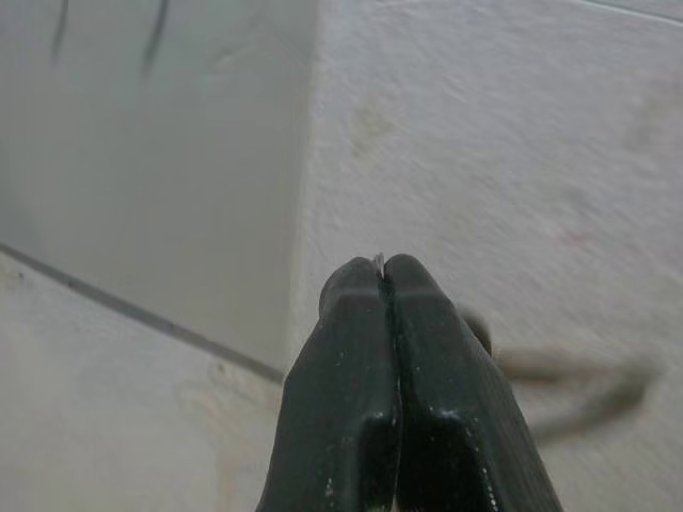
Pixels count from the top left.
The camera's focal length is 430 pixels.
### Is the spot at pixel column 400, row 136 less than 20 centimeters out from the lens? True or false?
True

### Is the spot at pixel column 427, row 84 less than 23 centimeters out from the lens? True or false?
True

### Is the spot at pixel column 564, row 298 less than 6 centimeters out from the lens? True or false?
False

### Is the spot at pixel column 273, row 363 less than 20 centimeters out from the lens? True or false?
True

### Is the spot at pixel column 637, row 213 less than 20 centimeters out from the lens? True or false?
True

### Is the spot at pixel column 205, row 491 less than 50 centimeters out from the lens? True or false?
True

